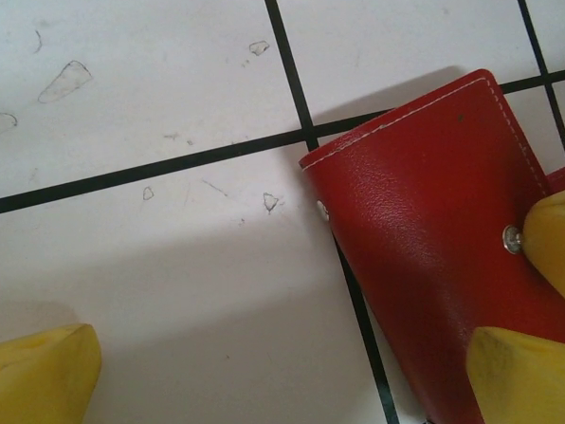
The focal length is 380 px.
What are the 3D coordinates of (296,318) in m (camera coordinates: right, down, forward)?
(0.004, 0.032, 0.112)

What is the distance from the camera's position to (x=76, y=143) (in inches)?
4.00

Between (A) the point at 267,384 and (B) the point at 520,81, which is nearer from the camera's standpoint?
(A) the point at 267,384

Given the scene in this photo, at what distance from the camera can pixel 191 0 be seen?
11.3 cm

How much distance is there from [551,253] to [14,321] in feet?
0.47

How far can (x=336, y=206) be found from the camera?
106 mm

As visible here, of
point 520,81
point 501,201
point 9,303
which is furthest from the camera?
point 520,81

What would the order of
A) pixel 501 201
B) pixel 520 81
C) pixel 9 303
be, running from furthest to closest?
pixel 520 81
pixel 501 201
pixel 9 303

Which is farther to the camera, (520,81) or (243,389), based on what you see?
(520,81)

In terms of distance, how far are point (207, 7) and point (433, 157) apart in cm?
8.3

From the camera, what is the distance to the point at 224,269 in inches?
4.27

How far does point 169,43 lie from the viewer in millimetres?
110

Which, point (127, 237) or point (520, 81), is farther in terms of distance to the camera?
point (520, 81)

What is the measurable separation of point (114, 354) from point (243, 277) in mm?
40

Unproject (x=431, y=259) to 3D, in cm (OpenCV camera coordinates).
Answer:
(4.2, 1.3, 10.7)

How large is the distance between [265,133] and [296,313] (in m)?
0.06

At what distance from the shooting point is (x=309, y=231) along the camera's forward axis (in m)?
0.12

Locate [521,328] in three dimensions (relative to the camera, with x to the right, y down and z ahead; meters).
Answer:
(0.071, 0.034, 0.111)

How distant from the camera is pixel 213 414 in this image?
10.4 cm

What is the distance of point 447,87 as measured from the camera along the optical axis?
115mm

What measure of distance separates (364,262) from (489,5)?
0.11m

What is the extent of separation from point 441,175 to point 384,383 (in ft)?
0.22

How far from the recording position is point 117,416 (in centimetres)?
9.8
